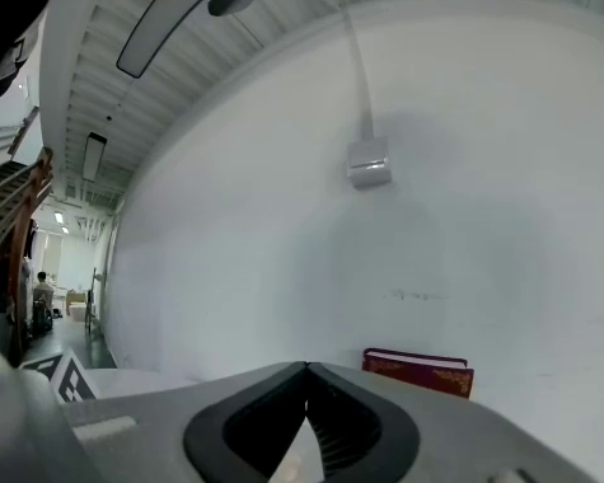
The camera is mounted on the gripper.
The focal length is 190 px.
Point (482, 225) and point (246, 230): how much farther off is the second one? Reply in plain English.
The offset in depth of point (246, 230) relative to point (482, 225) is 29.3cm.
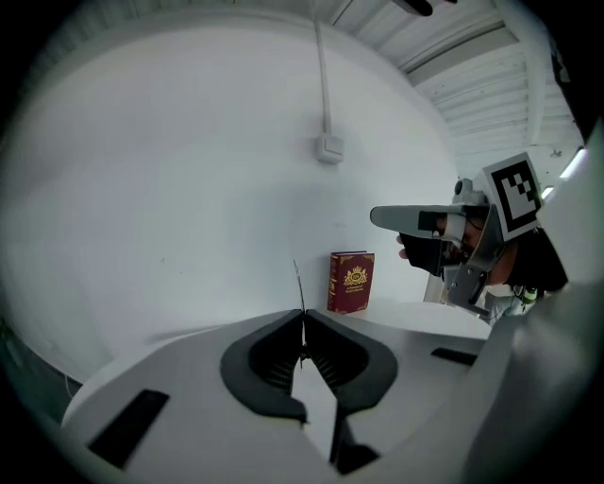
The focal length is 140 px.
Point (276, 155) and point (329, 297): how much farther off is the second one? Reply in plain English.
The offset in depth of point (329, 297) relative to point (276, 155) is 7.6cm.
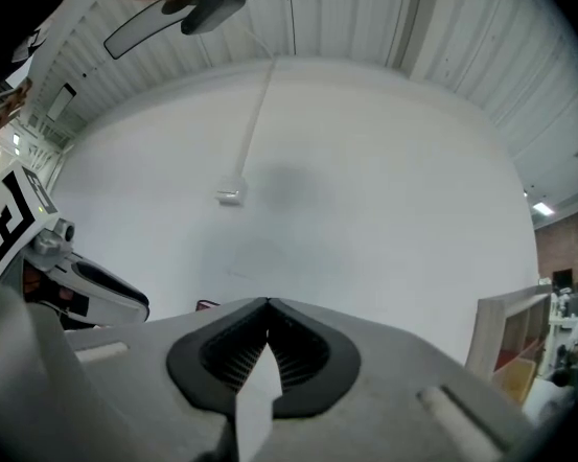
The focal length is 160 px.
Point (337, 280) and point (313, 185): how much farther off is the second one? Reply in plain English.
The offset in depth of point (313, 185) relative to point (337, 280) is 7.2cm.
